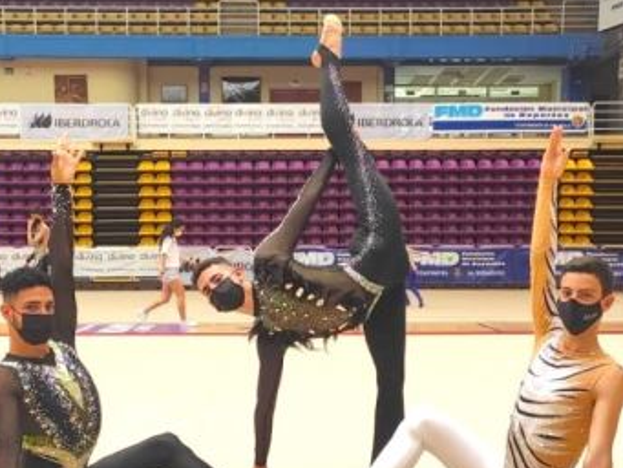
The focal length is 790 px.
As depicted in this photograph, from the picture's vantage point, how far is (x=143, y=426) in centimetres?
502

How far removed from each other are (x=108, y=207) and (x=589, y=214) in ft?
40.2

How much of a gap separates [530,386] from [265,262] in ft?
3.98

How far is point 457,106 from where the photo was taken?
20204 mm

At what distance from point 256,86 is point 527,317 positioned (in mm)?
15191

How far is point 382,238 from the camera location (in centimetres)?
353

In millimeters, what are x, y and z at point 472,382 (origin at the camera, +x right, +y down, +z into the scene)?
(1350, 1257, 6679)

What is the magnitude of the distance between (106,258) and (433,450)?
1702cm

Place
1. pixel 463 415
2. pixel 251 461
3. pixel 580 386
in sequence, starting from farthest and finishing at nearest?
pixel 463 415 → pixel 251 461 → pixel 580 386

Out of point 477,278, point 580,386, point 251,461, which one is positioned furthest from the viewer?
point 477,278

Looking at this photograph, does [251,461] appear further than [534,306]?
Yes

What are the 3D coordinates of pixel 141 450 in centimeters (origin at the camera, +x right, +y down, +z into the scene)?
(-66, 84, 298)

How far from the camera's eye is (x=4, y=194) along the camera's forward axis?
1979 cm

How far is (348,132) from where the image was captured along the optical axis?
377cm

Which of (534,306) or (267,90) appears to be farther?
(267,90)

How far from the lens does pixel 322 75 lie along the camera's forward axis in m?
3.82

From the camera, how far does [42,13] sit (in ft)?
78.6

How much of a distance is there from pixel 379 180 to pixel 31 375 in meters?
1.79

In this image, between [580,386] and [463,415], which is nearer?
[580,386]

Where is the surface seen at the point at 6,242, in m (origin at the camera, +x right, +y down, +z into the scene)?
(-7.89, 0.21, 20.01)

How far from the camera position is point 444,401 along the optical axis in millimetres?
5891

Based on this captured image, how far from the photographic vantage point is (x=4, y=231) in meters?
19.9

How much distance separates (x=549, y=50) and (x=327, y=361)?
1719 cm
